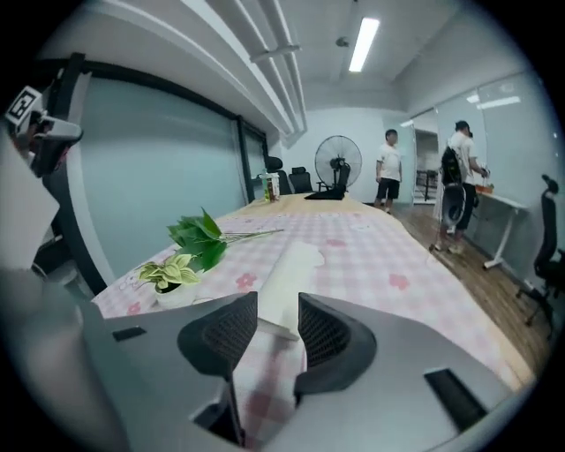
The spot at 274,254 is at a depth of 11.1 inches.
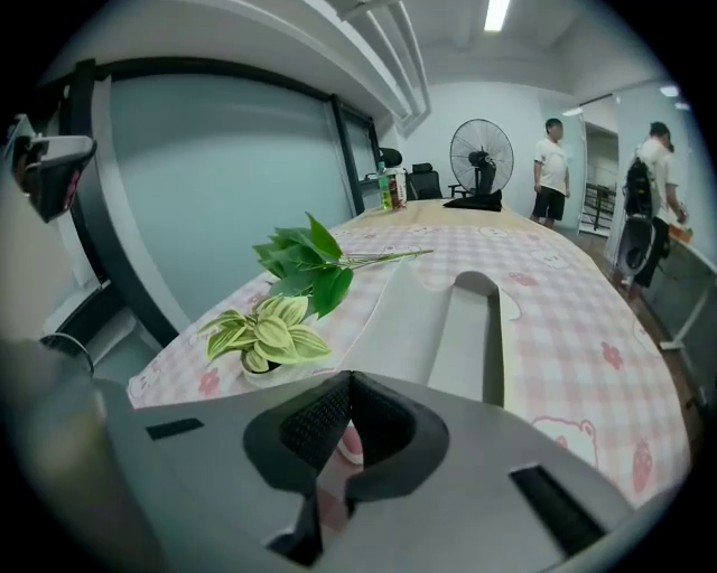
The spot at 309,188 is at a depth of 41.7 inches.
